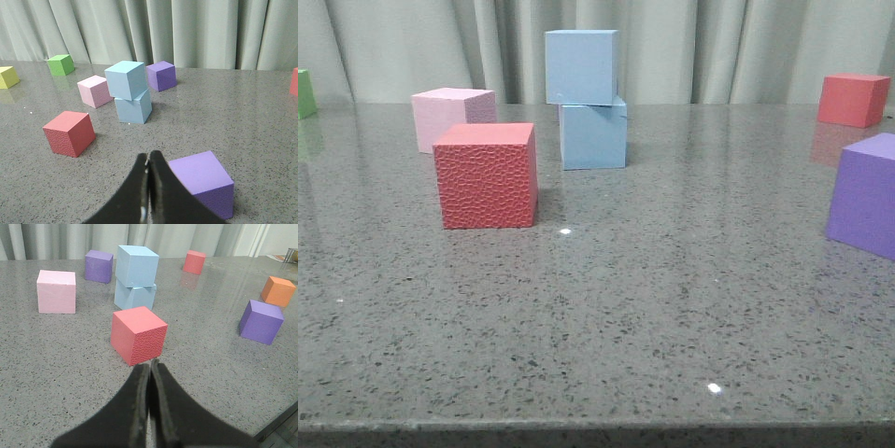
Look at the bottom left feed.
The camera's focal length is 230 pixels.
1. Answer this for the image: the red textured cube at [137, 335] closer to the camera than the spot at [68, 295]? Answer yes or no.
Yes.
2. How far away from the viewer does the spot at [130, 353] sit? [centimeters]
32.5 centimeters.
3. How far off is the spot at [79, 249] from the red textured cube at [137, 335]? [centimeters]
49.5 centimeters.
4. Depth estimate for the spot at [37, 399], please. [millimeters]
268 millimeters.
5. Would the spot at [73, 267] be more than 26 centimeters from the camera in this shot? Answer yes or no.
Yes.
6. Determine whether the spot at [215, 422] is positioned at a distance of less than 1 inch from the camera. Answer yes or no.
No.
